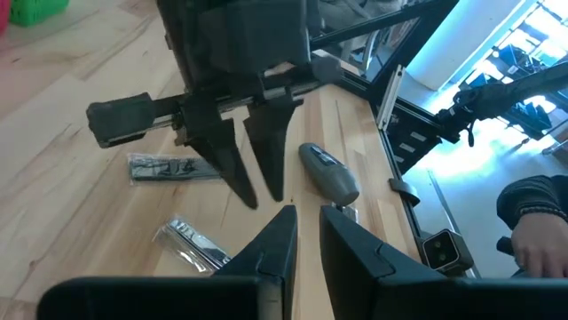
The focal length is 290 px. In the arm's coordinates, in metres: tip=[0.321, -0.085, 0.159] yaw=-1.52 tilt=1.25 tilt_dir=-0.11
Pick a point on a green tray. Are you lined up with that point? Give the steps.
Green tray: at (24, 17)
Spot straight below the gripper: below the picture
Error right in the picture ~ -0.296 m
Error up in the picture ~ 0.304 m
Picture right, in the arm's axes = (cos(yaw), sin(yaw)) = (cos(-1.52), sin(-1.52)) = (0.051, -0.999)
Picture up, in the arm's axes = (-sin(yaw), cos(yaw)) = (0.999, 0.051)
Move = error right * picture right + error up * picture up = -0.296 * (0.051, -0.999) + 0.304 * (0.999, 0.051) = (0.289, 0.311) m
Goal = tip + move = (0.321, -0.085) + (0.289, 0.311) = (0.610, 0.226) m
Distance to move = sqrt(0.289**2 + 0.311**2) = 0.425 m
Lined up (within 0.02 m)? 0.425 >= 0.02, so no
